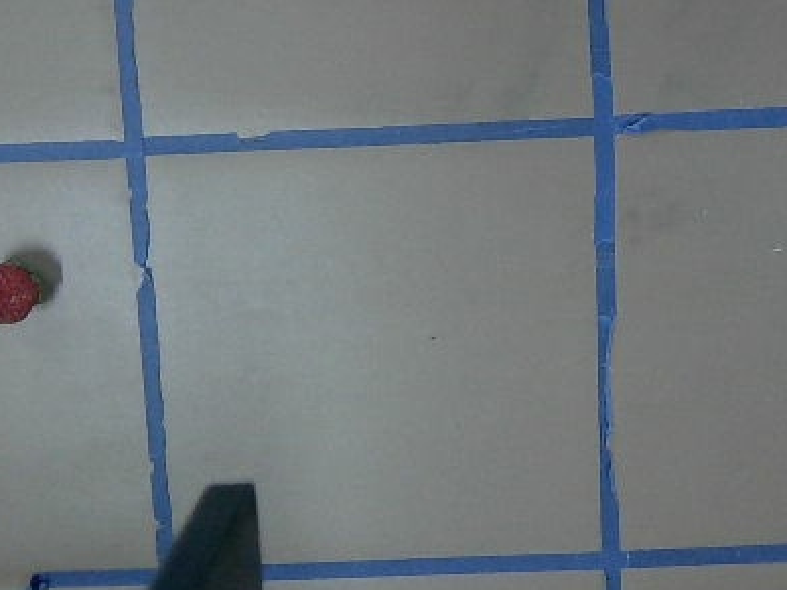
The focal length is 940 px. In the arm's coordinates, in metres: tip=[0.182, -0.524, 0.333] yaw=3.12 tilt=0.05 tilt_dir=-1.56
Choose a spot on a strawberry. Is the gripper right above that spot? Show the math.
Strawberry: pixel (3, 295)
Spot straight below the gripper: (499, 241)
Offset right in the picture ≈ -0.247 m
Offset up in the picture ≈ -0.018 m
Picture right, in the arm's axes = (cos(yaw), sin(yaw)) = (cos(3.12), sin(3.12)) = (-1.000, 0.022)
Picture up, in the arm's axes = (-sin(yaw), cos(yaw)) = (-0.022, -1.000)
Move = offset right × picture right + offset up × picture up = -0.247 × (-1.000, 0.022) + (-0.018) × (-0.022, -1.000) = (0.247, 0.013) m
Target = tip + move = (0.182, -0.524) + (0.247, 0.013) = (0.429, -0.511) m
Length of the move = √(0.247² + 0.013²) = 0.247 m
Lined up (within 0.02 m)? 0.247 ≥ 0.02, so no
